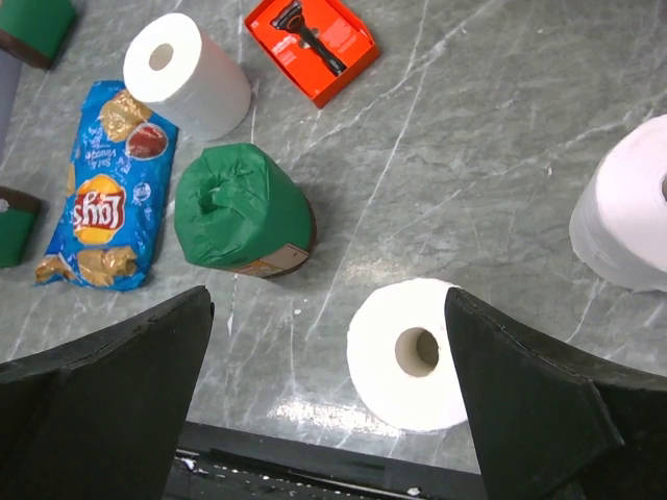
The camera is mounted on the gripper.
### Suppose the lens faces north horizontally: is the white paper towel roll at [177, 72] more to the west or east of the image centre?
west

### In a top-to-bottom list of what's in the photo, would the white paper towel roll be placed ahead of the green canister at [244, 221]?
yes

